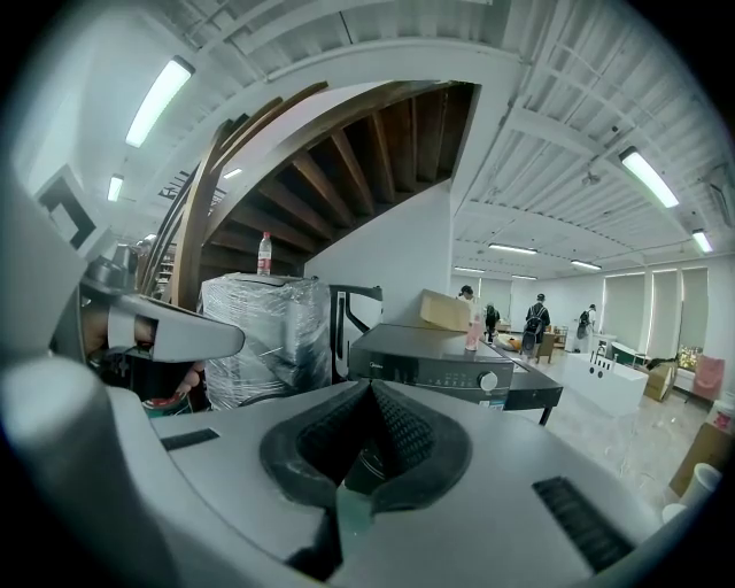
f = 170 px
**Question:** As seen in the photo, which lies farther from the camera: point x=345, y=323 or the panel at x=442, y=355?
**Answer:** point x=345, y=323

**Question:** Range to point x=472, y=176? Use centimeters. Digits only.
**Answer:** 148.0

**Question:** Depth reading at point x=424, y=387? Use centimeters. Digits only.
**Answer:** 52.7

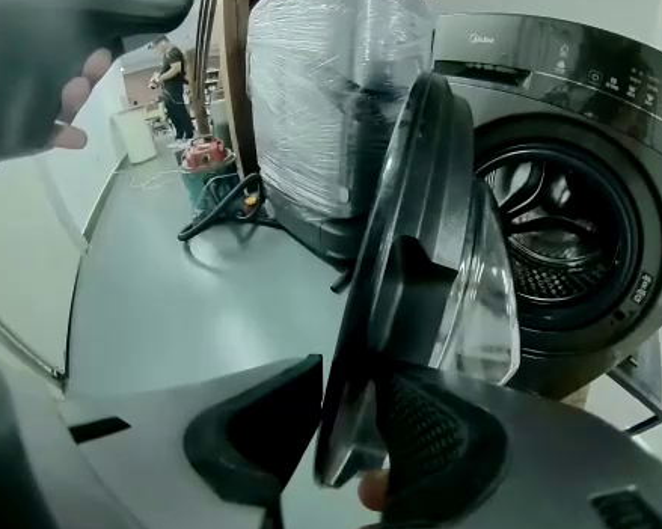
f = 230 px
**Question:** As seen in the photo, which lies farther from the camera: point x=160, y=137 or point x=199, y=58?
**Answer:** point x=160, y=137

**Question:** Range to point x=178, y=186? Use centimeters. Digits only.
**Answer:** 173.7

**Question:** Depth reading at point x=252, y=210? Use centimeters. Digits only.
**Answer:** 123.2

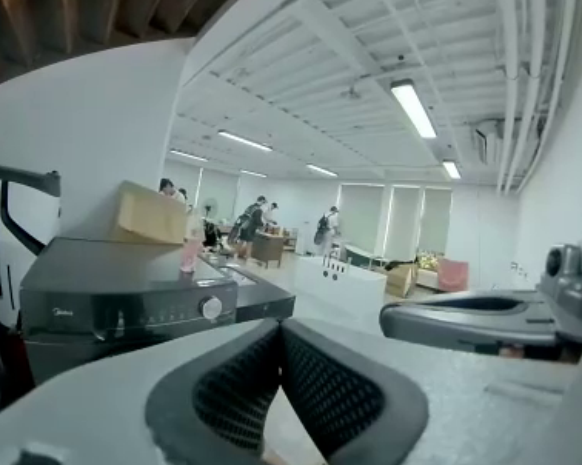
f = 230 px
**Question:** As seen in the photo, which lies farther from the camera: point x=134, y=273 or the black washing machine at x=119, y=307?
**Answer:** point x=134, y=273

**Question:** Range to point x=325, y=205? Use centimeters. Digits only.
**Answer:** 583.2

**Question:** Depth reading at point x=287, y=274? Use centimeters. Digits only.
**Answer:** 491.5

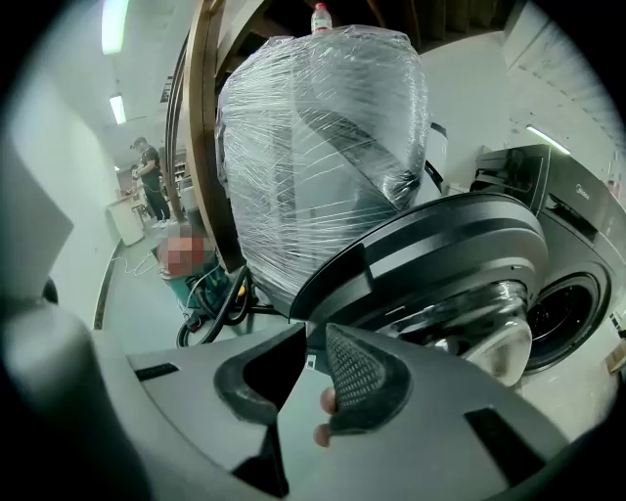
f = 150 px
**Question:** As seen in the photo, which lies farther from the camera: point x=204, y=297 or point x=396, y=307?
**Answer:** point x=204, y=297

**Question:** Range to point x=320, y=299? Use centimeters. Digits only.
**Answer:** 15.5

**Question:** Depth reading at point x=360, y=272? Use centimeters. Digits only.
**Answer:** 13.3

